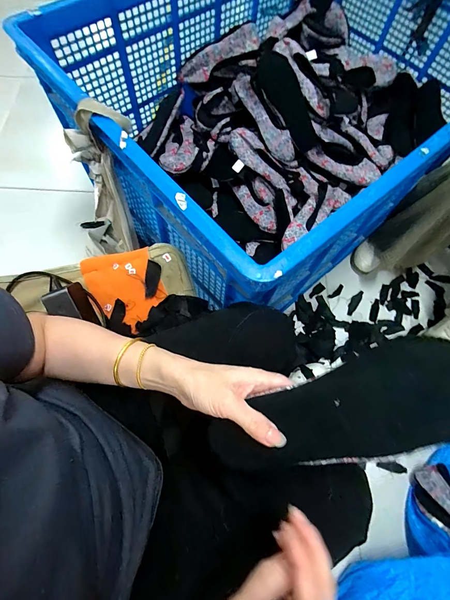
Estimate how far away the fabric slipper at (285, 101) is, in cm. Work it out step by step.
Edges: (262, 54), (313, 147)
True size parallel to the image plane: about 27.9 cm
Apparent size = sqrt((313 - 262)^2 + (147 - 54)^2) = 106 px
Focal length: about 290 px
Distance = focal length * true size / apparent size = 290 * 27.9 / 106 = 76.3 cm
